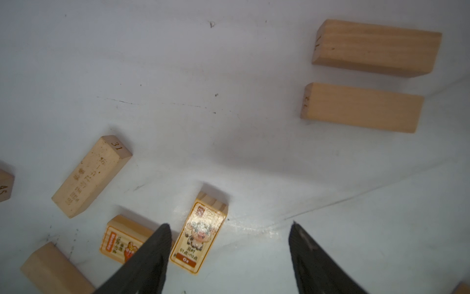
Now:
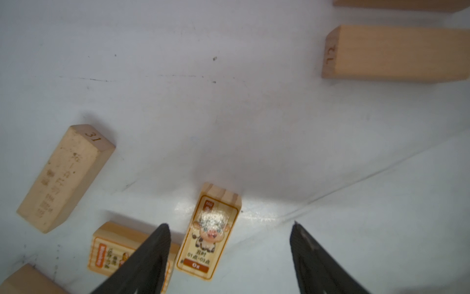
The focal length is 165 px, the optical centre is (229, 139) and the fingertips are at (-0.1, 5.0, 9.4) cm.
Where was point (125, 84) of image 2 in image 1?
[145, 107]
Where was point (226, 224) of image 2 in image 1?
[213, 228]
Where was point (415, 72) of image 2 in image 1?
[370, 123]
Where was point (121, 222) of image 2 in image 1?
[129, 216]
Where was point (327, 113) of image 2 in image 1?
[303, 146]
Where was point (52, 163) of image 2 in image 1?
[83, 163]
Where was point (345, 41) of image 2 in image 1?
[316, 94]
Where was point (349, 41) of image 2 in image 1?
[319, 94]
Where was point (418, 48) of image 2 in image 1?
[373, 106]
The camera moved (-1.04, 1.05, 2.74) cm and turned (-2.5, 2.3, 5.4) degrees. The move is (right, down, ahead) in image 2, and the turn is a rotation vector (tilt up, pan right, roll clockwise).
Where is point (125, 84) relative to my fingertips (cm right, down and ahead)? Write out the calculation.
Same point in image 1: (145, 107)
Lens distortion: small
With the camera's turn undone = (145, 107) rotated by (2.5, -2.3, -5.4) degrees = (133, 107)
Shift in y = 107 - 84 = 23 px
Pixels from centre = 107 - 139 = -32 px
Depth = (focal length * move down - pixels from centre * move ahead) / shift = (165 * 1.05 - (-32) * 2.74) / 23 = (173.25 - (-87.68)) / 23 = 260.93 / 23 = 11.3 cm
Right of the camera: about -7.1 cm
Down from the camera: about -3.5 cm
Offset = (right, down, depth) - fingertips = (-7.1, -3.5, 11.3) - (-0.1, 5.0, 9.4) = (-7.0, -8.5, 1.9) cm
Would closing now pinch that exact spot? no
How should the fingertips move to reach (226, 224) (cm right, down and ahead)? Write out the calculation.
Same point in image 1: (213, 228)
Lens distortion: small, but non-square pixels can throw off triangulation
Depth by eye: about 11.2 cm
Right of the camera: about -0.2 cm
Down from the camera: about 5.4 cm
Offset = (right, down, depth) - fingertips = (-0.2, 5.4, 11.2) - (-0.1, 5.0, 9.4) = (-0.1, 0.4, 1.8) cm
Would closing now pinch that exact spot? maybe
